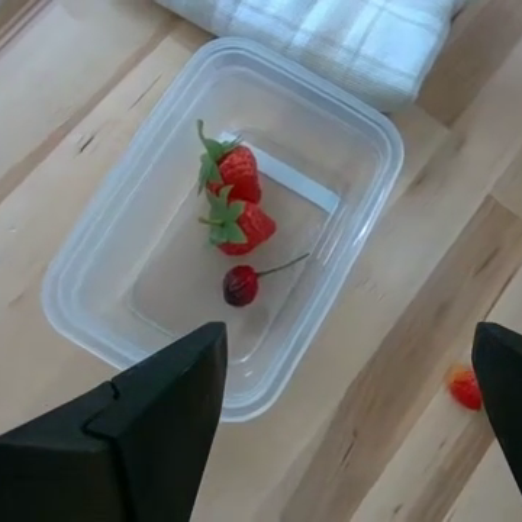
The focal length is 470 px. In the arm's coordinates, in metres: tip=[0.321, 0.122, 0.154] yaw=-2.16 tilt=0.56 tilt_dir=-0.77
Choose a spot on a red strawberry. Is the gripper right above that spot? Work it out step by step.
Red strawberry: pixel (464, 384)
Spot straight below the gripper: (304, 356)
Error right in the image ≈ 0.092 m
Error up in the image ≈ -0.017 m
Image right, in the arm's axes = (cos(yaw), sin(yaw)) = (cos(-2.16), sin(-2.16)) = (-0.556, -0.831)
Image up, in the arm's axes = (-sin(yaw), cos(yaw)) = (0.831, -0.556)
Move = error right × image right + error up × image up = 0.092 × (-0.556, -0.831) + (-0.017) × (0.831, -0.556) = (-0.065, -0.067) m
Target = tip + move = (0.321, 0.122) + (-0.065, -0.067) = (0.256, 0.055) m
Distance to move = √((-0.065)² + (-0.067)²) = 0.093 m
Lined up (within 0.02 m)? 0.093 ≥ 0.02, so no
